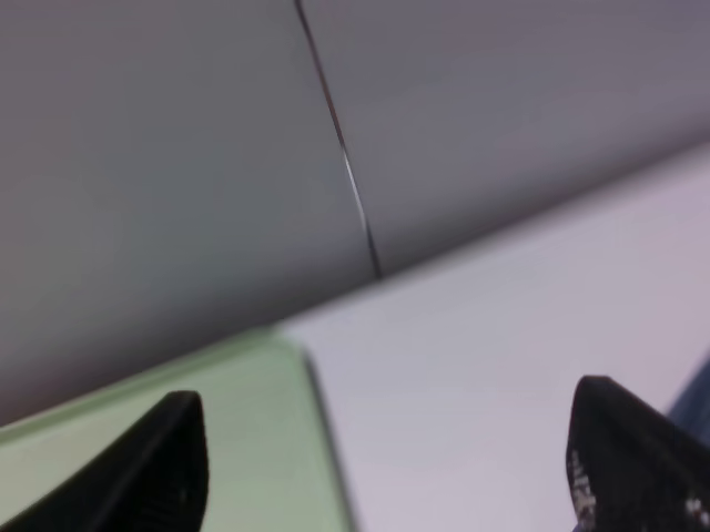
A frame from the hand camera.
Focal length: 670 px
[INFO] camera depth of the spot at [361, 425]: 41 cm
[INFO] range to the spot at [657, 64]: 45 cm
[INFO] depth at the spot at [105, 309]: 46 cm
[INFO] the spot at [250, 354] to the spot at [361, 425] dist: 10 cm
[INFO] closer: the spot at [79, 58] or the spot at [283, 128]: the spot at [79, 58]
